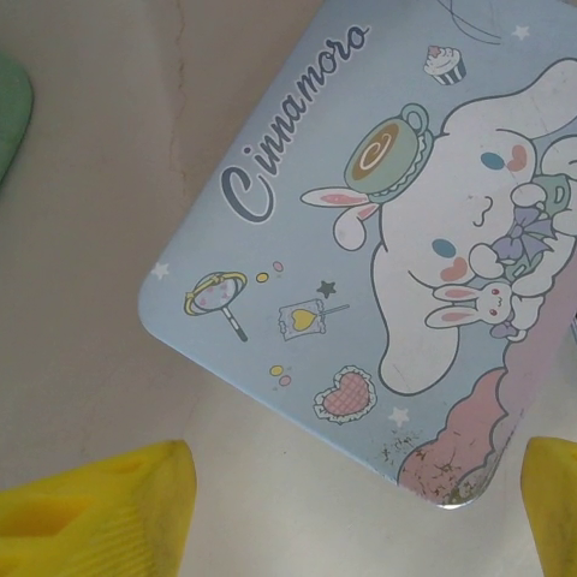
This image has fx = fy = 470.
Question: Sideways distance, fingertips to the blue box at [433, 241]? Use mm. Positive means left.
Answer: -25

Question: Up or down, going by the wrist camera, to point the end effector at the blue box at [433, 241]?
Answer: up

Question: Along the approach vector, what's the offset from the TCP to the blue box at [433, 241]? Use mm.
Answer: 79

